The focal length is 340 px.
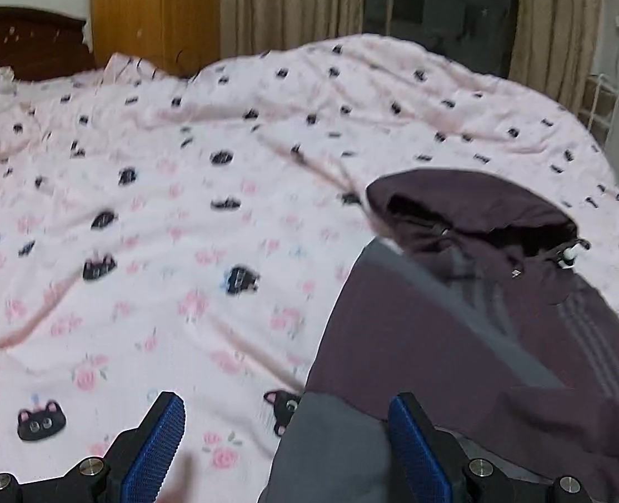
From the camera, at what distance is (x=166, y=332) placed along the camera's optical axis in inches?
7.66

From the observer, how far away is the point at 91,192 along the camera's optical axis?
370 millimetres

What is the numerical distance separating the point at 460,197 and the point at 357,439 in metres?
0.30

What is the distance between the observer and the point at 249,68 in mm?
727

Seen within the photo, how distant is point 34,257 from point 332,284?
28.6cm

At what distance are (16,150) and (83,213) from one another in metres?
0.50

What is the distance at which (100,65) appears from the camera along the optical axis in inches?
49.02

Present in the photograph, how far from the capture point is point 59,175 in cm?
39.3

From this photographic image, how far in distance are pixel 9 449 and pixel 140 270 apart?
0.17 metres

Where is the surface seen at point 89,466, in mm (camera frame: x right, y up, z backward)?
(-54, -51, -59)

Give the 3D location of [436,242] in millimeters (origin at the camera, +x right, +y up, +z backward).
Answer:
(104, 10, -269)

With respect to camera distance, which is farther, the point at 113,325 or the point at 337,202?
the point at 337,202

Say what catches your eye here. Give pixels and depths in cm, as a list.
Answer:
- bed (87,245): 27.7 cm
- jacket (476,357): 16.0 cm

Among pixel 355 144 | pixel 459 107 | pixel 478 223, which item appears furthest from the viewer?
pixel 459 107

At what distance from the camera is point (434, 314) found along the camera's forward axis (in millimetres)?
181

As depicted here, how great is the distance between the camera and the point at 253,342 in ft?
0.64

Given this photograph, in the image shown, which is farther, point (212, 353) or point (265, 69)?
point (265, 69)

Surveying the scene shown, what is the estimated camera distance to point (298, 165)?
1.523 feet
